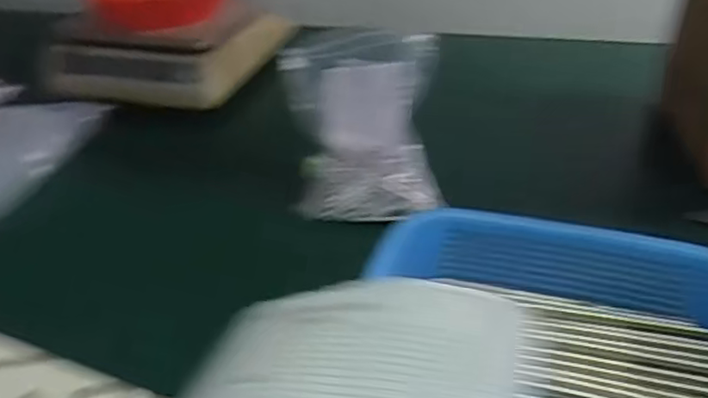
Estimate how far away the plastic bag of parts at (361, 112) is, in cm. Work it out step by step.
Edges: (361, 28), (361, 222)
True span ≈ 21.4 cm
Span in pixels = 222 − 28 = 194 px
Focal length ≈ 650 px
Depth = focal length × true span / span in pixels = 650 × 21.4 / 194 = 71.7 cm
